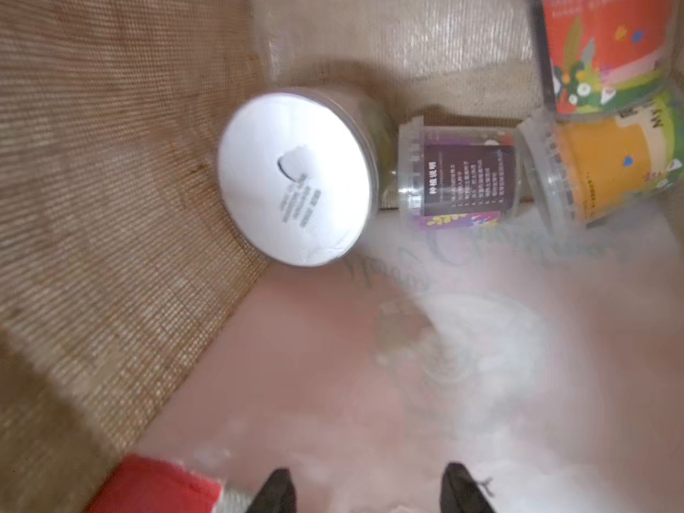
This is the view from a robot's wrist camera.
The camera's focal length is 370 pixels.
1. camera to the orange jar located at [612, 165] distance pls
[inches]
About 6.8 inches
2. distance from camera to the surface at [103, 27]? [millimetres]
About 152 millimetres
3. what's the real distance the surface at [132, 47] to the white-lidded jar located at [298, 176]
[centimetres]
About 8.3 centimetres
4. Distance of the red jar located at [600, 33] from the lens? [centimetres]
About 15.1 centimetres
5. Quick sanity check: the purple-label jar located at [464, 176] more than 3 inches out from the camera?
Yes
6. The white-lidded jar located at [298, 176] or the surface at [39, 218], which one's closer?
The surface at [39, 218]
